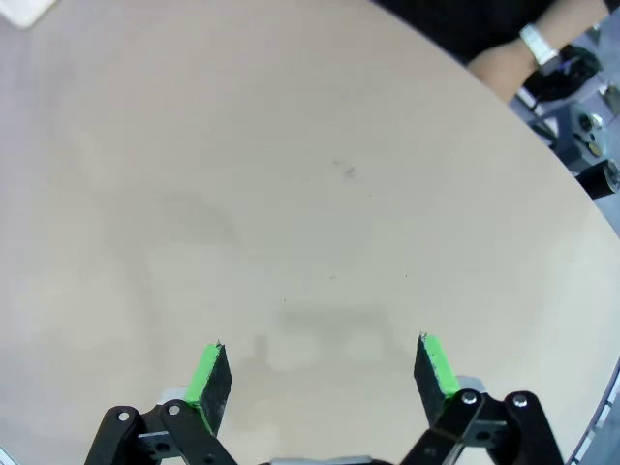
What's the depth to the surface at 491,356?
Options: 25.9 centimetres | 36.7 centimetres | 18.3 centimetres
25.9 centimetres
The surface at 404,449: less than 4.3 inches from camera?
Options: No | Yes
No
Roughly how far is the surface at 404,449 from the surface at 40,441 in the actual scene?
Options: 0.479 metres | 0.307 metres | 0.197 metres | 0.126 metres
0.307 metres
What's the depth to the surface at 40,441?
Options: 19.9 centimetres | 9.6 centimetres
19.9 centimetres
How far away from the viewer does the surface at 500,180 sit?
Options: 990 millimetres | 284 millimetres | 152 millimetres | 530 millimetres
284 millimetres
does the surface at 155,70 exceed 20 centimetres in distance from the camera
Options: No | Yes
Yes
